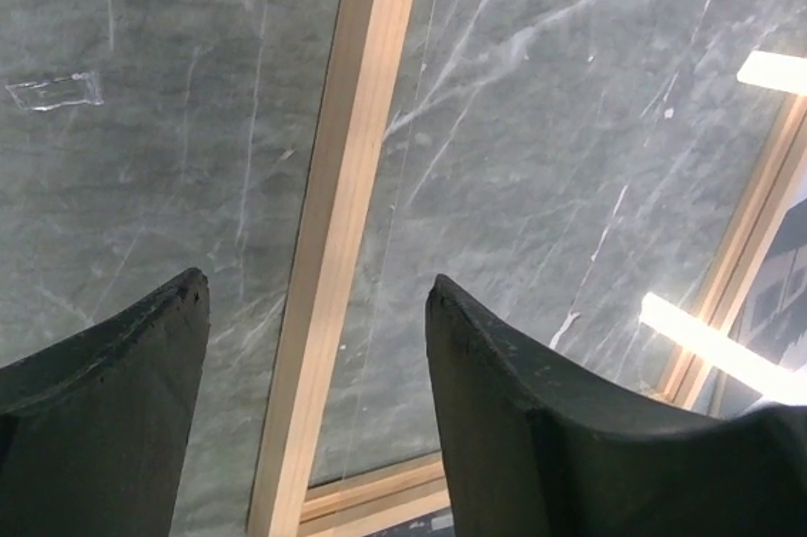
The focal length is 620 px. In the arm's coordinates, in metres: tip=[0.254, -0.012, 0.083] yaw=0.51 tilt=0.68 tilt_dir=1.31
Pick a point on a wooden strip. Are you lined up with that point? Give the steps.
Wooden strip: at (278, 482)
Going straight down, the gripper lands at: (214, 181)
Error right in the picture: about 0.014 m
Error up in the picture: about -0.134 m
Picture right, in the arm's axes = (cos(yaw), sin(yaw)) = (cos(0.51), sin(0.51)) = (0.873, 0.488)
Picture up, in the arm's axes = (-sin(yaw), cos(yaw)) = (-0.488, 0.873)
Move = error right * picture right + error up * picture up = 0.014 * (0.873, 0.488) + (-0.134) * (-0.488, 0.873) = (0.078, -0.110) m
New position = tip + move = (0.254, -0.012) + (0.078, -0.110) = (0.332, -0.122) m
Length of the move = sqrt(0.078^2 + (-0.110)^2) = 0.135 m
Lined up (within 0.02 m)? 0.135 >= 0.02, so no
